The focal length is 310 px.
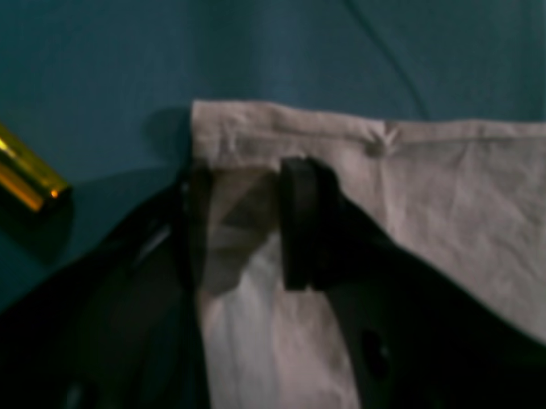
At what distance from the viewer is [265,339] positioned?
12.0cm

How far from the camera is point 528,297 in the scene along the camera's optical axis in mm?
155

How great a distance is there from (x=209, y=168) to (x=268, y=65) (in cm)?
4.6

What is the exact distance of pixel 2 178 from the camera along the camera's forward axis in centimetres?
9.3

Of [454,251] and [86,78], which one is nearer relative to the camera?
[86,78]

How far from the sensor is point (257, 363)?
11.8 cm

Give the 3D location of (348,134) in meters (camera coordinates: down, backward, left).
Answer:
(-0.027, -0.124, -0.029)

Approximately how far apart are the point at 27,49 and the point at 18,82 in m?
0.01

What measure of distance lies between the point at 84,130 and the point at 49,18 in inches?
1.55

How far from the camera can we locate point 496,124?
0.14 metres

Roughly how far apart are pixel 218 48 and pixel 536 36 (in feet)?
0.48

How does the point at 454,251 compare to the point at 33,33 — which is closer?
the point at 33,33

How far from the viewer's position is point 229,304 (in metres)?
0.11

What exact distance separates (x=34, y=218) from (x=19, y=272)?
0.067 feet

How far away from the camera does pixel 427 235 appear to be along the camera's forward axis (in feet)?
0.46

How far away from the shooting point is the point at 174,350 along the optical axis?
0.388ft

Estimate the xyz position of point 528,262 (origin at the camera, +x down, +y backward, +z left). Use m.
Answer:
(0.028, -0.153, -0.122)

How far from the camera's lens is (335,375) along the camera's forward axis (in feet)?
0.44

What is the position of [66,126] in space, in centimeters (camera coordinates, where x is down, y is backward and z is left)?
(-2.8, -10.5, 7.3)

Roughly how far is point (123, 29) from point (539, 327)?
0.23 metres
